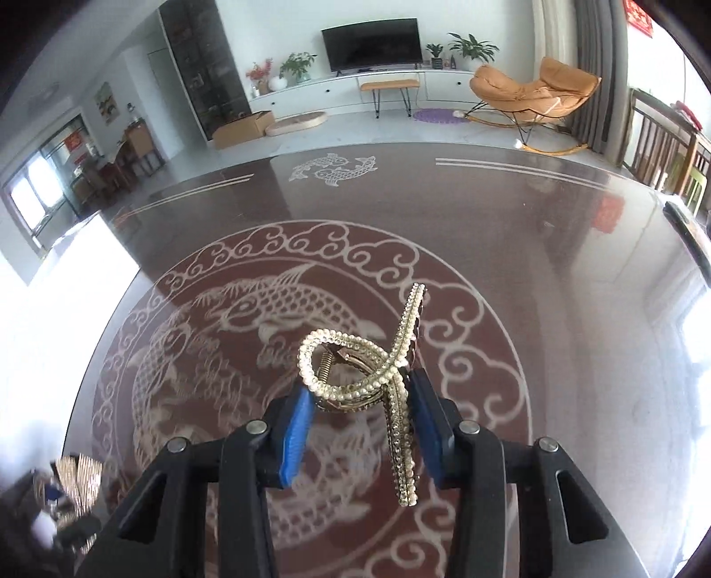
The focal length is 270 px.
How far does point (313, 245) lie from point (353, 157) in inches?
7.00

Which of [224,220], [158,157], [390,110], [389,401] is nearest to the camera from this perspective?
[389,401]

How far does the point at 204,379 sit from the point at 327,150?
1.132 ft

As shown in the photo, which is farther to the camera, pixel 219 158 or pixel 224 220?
pixel 219 158

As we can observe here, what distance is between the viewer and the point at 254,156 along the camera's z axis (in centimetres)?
187.6

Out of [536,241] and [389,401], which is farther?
[536,241]

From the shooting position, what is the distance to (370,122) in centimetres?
185.1

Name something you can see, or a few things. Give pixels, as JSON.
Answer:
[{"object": "pearl clip", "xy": [378, 374]}]

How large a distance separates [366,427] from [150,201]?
0.644 meters

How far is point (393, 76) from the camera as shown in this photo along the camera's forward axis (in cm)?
174.1

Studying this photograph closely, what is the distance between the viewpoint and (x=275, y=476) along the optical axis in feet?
0.205

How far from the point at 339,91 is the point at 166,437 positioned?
275.6cm

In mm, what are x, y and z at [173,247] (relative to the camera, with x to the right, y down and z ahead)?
(-236, -74, 283)

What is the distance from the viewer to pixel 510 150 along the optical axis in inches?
11.46

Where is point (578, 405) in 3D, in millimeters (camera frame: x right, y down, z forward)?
(126, 57, 112)

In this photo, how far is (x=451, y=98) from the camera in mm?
1788

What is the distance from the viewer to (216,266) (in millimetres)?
236

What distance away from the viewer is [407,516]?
102 mm
